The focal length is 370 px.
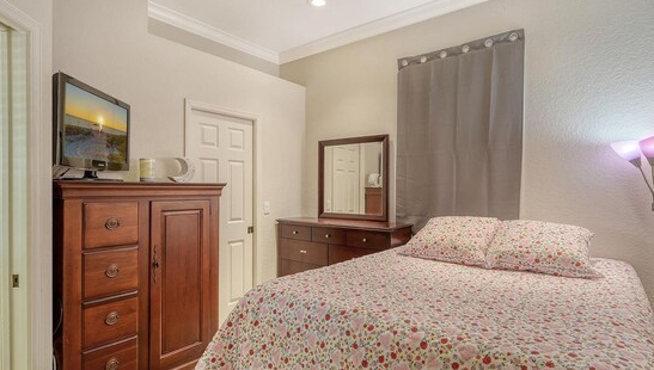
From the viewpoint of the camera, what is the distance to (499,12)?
2990 millimetres

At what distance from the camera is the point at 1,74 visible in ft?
5.69

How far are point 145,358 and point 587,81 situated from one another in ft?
11.5

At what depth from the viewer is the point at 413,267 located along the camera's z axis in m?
2.26

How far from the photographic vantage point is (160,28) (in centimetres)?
335

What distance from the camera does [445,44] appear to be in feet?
10.8

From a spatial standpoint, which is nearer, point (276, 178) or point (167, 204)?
point (167, 204)

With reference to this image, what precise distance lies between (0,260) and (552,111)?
351 centimetres

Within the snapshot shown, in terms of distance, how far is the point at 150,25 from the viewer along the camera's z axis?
3266mm

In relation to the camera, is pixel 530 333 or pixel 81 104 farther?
pixel 81 104

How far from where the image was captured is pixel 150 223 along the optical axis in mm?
2324

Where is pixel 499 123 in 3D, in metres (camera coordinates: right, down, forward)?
(1.38, -0.49, 2.94)

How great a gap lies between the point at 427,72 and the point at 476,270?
189 cm

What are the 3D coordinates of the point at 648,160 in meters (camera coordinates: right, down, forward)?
(1.95, -0.15, 2.22)

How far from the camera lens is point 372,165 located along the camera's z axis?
370 cm

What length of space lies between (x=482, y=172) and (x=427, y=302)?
1780 mm

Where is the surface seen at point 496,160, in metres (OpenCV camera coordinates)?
(1.37, -0.20, 2.95)

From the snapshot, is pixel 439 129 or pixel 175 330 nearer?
pixel 175 330

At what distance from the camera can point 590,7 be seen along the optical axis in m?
2.59

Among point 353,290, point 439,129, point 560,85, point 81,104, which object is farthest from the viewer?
point 439,129

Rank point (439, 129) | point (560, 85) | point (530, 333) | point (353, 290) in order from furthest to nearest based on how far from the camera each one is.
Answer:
point (439, 129)
point (560, 85)
point (353, 290)
point (530, 333)

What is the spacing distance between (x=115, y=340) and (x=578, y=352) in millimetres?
2264

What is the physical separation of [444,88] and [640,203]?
1.63 metres
